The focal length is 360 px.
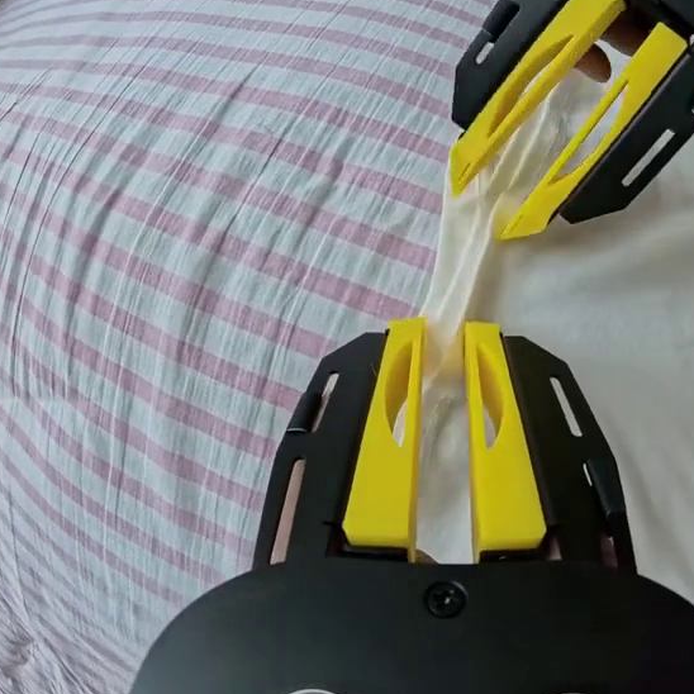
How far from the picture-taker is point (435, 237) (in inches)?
7.07

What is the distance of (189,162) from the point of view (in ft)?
0.648

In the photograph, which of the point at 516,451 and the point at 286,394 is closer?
the point at 516,451

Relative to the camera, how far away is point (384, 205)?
18.3cm

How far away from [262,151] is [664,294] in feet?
0.844

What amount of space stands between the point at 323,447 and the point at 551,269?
15.1 centimetres

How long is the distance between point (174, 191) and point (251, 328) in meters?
0.100

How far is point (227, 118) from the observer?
0.197 metres

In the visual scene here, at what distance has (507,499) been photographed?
0.064 m

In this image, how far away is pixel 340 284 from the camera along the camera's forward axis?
0.611 ft

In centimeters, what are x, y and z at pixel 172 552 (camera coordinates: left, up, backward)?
(11.7, -12.8, -19.6)

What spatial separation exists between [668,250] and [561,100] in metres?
0.116

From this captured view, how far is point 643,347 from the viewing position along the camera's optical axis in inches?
6.13

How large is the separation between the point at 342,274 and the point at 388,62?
0.145m

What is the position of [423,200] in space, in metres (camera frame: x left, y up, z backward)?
(-0.039, 0.080, -0.180)

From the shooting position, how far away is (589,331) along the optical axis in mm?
160

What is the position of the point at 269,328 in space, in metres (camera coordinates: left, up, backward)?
(0.042, 0.010, -0.191)

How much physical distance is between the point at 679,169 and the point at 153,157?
0.350 meters

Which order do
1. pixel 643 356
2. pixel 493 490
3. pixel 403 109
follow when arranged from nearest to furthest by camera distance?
1. pixel 493 490
2. pixel 643 356
3. pixel 403 109

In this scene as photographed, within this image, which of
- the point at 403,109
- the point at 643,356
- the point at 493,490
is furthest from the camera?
the point at 403,109

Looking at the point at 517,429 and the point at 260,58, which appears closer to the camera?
the point at 517,429

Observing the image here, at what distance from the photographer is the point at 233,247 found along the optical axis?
19.3 centimetres

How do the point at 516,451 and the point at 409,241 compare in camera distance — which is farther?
the point at 409,241
